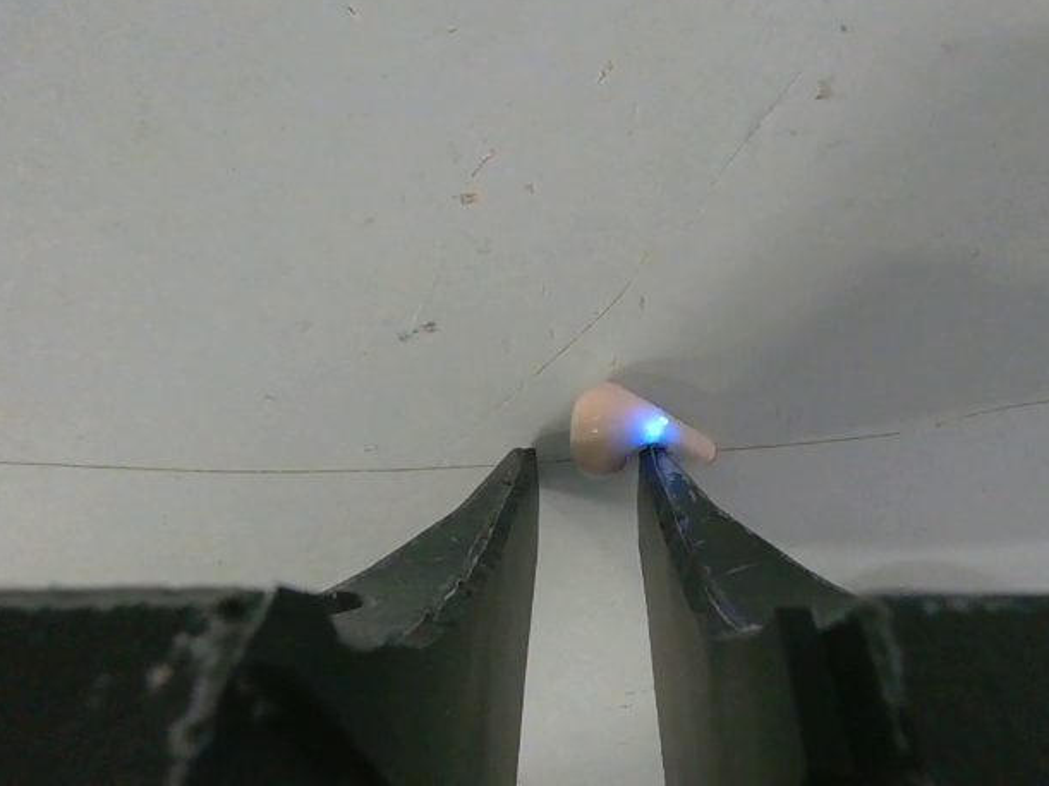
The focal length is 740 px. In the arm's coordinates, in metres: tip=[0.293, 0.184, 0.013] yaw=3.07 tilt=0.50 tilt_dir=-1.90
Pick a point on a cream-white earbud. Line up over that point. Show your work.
Cream-white earbud: at (622, 424)
Where the gripper would land: (587, 460)
Offset right in the picture ≈ 0.007 m
Offset up in the picture ≈ 0.009 m
Picture right, in the arm's axes = (cos(yaw), sin(yaw)) = (cos(3.07), sin(3.07)) = (-0.997, 0.072)
Picture up, in the arm's axes = (-sin(yaw), cos(yaw)) = (-0.072, -0.997)
Move = offset right * picture right + offset up * picture up = 0.007 * (-0.997, 0.072) + 0.009 * (-0.072, -0.997) = (-0.008, -0.008) m
New position = tip + move = (0.293, 0.184) + (-0.008, -0.008) = (0.285, 0.176) m
Distance to move = sqrt((-0.008)^2 + (-0.008)^2) = 0.011 m
Already lined up (within 0.02 m)? 0.011 < 0.02, so yes
